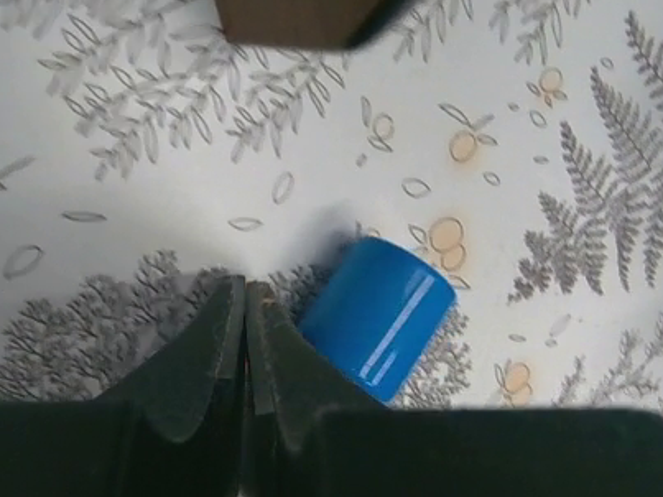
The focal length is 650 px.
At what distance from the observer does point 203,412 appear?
7.5 centimetres

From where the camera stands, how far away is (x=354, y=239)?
16.6 cm

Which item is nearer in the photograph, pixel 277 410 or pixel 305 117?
pixel 277 410

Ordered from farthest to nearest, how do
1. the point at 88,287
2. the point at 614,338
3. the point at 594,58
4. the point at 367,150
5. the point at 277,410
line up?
the point at 614,338 > the point at 594,58 > the point at 367,150 > the point at 88,287 > the point at 277,410

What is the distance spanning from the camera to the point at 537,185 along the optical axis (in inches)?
7.60

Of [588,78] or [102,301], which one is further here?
[588,78]

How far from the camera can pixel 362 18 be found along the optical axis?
0.296 ft

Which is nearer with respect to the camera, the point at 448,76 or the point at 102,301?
the point at 102,301

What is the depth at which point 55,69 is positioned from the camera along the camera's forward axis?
0.118 metres

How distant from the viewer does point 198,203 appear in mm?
141

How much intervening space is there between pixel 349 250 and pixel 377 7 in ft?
0.252

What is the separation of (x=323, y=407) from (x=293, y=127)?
0.084 meters

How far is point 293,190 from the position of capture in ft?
0.501

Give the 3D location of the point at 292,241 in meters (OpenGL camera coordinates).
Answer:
(-0.010, 0.002, -0.156)

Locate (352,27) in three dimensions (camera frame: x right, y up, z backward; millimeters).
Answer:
(3, 32, -93)

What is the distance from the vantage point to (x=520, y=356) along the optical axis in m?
0.210

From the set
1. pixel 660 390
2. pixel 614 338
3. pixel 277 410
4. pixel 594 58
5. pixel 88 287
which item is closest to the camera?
pixel 277 410

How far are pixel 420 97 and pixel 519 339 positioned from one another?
0.282 ft

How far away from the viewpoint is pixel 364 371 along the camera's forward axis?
146 millimetres

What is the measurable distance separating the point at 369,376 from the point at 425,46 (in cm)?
8.0

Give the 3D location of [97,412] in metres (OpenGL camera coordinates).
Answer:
(-0.012, -0.009, -0.033)
